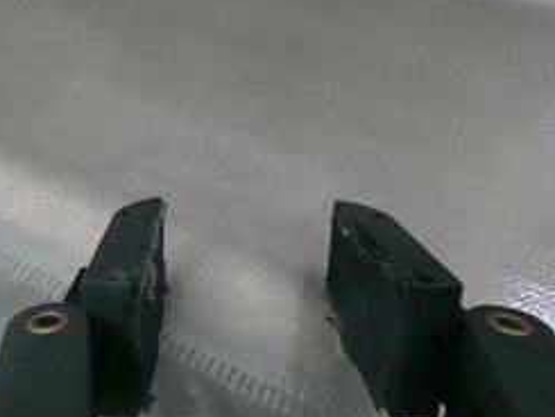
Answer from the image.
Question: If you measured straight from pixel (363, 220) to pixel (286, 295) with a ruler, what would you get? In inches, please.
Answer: 0.9 inches

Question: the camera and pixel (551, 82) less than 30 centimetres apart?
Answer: Yep

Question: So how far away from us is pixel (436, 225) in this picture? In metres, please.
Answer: 0.116 metres

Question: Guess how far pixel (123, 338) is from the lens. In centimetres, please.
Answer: 6.7 centimetres

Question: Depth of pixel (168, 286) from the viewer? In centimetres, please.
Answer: 9.7 centimetres

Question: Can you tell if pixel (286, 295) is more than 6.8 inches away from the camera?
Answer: Nope

